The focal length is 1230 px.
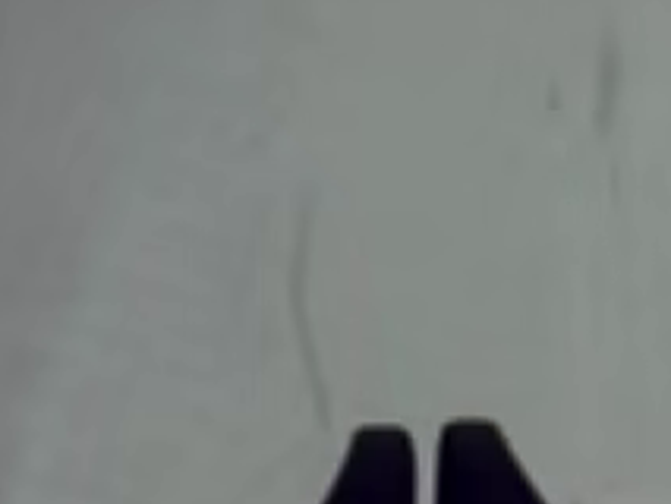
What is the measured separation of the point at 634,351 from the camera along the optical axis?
400 millimetres

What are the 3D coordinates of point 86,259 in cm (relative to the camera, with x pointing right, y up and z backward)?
(-7.9, -0.3, -38.0)

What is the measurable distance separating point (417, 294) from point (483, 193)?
6.0 centimetres

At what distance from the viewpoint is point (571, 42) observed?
52.6 cm

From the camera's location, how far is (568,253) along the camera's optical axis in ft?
1.397

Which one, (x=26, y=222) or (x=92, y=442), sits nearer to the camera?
(x=92, y=442)

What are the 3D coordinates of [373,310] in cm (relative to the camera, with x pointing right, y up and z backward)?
(1.2, -1.9, -38.9)

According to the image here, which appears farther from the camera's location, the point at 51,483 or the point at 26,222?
the point at 26,222

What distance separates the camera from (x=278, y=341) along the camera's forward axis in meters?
0.373

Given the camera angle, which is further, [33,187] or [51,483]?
[33,187]

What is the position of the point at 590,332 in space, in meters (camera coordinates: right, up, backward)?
(0.085, -0.027, -0.400)

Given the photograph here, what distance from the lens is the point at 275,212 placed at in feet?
1.347

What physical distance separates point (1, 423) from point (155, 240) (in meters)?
0.086

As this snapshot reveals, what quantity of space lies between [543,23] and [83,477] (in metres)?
0.306

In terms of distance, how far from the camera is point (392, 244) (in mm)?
411

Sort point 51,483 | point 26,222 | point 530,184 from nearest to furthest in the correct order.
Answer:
point 51,483 → point 26,222 → point 530,184

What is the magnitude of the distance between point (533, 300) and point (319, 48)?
0.142m

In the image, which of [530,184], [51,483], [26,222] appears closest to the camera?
[51,483]

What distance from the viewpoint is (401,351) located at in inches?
14.95

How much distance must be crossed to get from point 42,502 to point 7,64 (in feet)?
0.609

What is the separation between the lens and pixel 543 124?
0.478 meters

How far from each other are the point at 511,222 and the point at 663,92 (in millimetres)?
128

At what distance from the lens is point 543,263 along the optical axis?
16.49 inches
